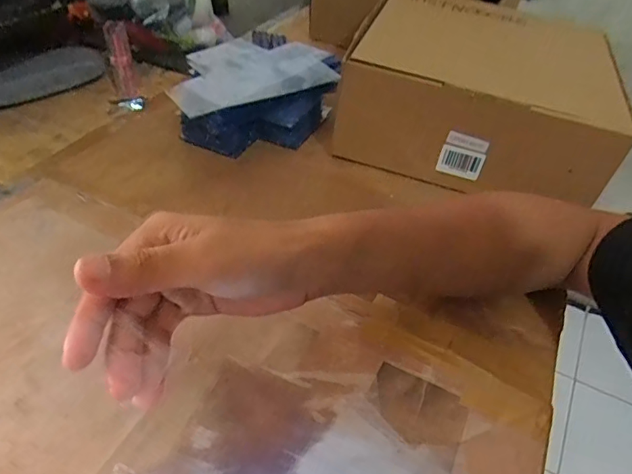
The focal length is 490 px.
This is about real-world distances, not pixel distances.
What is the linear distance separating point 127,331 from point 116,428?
7.4 centimetres

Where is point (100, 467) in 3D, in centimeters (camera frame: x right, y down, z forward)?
(-12.0, 12.9, 27.2)

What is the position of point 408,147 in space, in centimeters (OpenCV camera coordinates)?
(9.2, -9.0, 48.7)

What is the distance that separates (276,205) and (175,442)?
24.6 centimetres

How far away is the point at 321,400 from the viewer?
0.31 metres

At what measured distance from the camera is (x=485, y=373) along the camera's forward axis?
337 millimetres

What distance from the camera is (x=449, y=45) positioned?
682mm

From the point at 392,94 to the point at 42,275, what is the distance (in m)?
0.34

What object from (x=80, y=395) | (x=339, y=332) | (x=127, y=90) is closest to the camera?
(x=80, y=395)

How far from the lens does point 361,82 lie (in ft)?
1.50

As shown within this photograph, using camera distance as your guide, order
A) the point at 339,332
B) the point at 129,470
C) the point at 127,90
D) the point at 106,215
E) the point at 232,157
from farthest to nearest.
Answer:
the point at 127,90 → the point at 232,157 → the point at 106,215 → the point at 339,332 → the point at 129,470

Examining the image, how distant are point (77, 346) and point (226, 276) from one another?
8.0 cm

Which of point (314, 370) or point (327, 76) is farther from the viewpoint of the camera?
point (327, 76)

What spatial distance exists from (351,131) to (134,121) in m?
0.26

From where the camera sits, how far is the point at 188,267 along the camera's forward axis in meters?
0.23

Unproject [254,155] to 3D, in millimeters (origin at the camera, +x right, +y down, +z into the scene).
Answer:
(-65, -85, 513)

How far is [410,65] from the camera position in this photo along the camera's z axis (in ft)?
2.47

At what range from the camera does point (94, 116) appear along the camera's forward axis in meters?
0.58

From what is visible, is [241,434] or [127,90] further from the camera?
[127,90]

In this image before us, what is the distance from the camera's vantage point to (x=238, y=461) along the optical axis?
277 millimetres

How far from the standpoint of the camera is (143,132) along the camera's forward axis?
21.70 inches

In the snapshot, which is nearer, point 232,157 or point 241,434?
point 241,434

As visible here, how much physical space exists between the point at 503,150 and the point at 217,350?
32.0 cm
